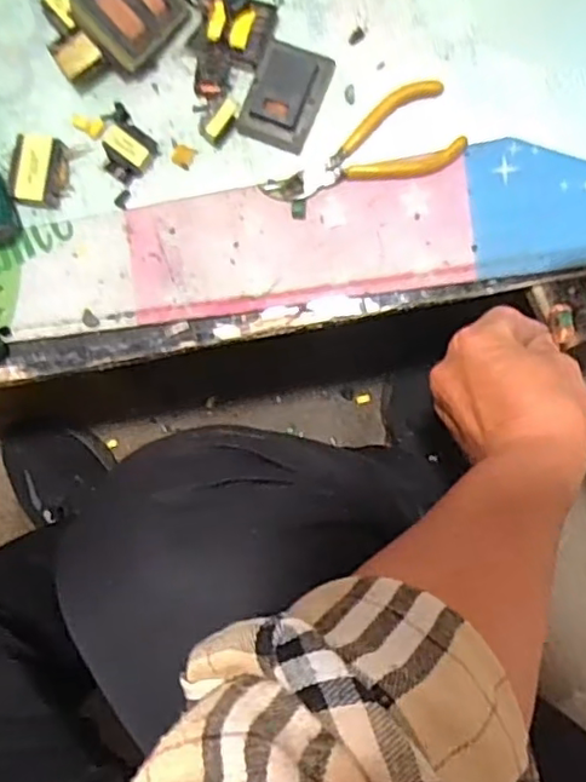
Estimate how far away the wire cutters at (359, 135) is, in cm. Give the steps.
Edges: (258, 185), (442, 93)
Physical size ≈ 12.0 cm
Apparent size = √((442 − 258)² + (185 − 93)²) = 206 px
Focal length ≈ 710 px
Depth = focal length × physical size / apparent size = 710 × 12.0 / 206 = 41.4 cm
